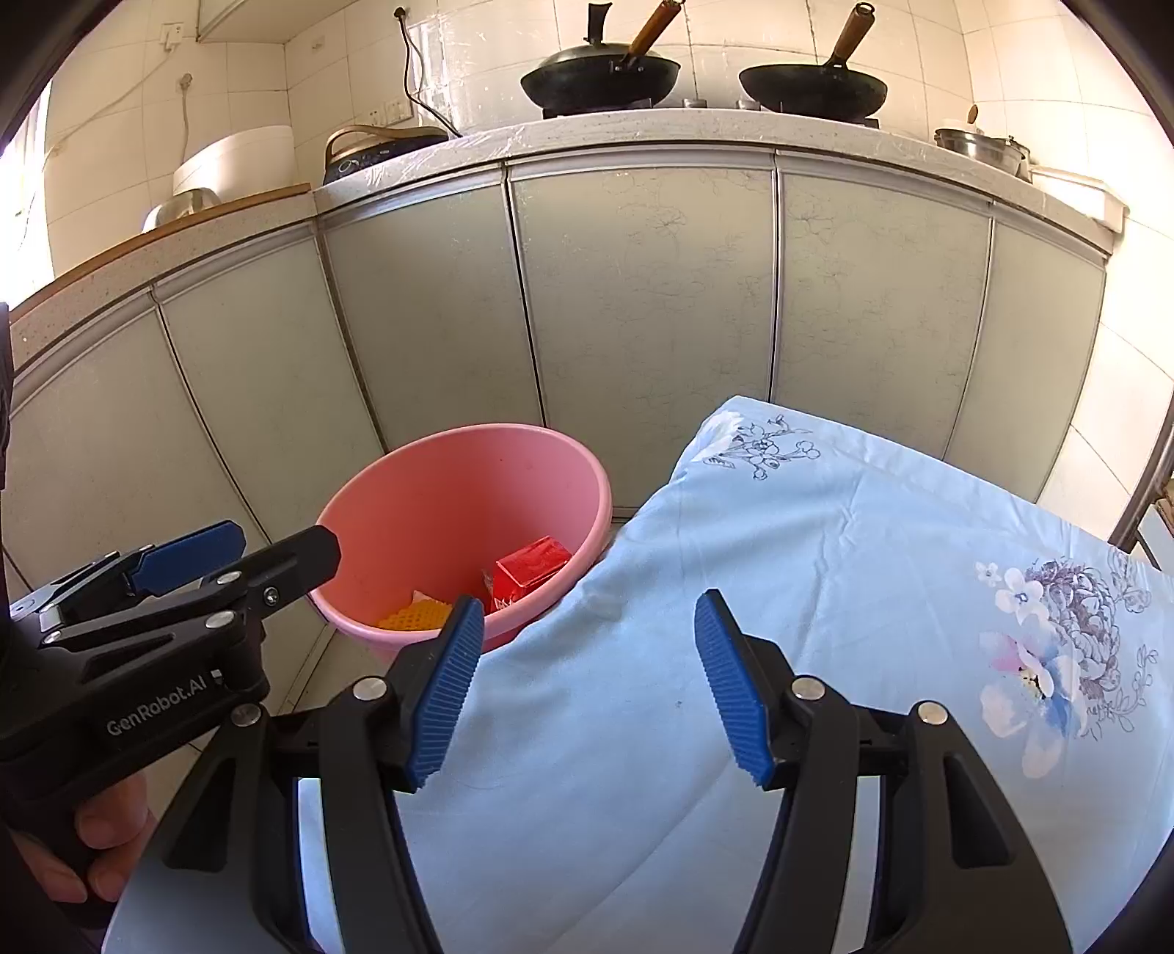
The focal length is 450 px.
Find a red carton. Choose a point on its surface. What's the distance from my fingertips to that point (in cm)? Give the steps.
Where the fingertips would meet: pixel (592, 608), depth ≈ 12.9 cm
Red carton: pixel (527, 568), depth ≈ 24.3 cm
Forward = object depth - fingertip depth = 24.3 - 12.9 = 11.4 cm
Right of the fingertips ≈ -3.4 cm
Down from the fingertips ≈ 1.0 cm
Straight-line distance = sqrt(forward^2 + right^2 + down^2) = sqrt(11.4^2 + (-3.4)^2 + 1.0^2) = 11.9 cm
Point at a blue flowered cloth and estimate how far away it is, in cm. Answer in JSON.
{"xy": [588, 813], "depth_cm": 15.0}
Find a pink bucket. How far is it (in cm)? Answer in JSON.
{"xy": [425, 518], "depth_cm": 39.8}
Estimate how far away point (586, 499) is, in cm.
33.4
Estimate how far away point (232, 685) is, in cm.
6.6
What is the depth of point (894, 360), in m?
0.607
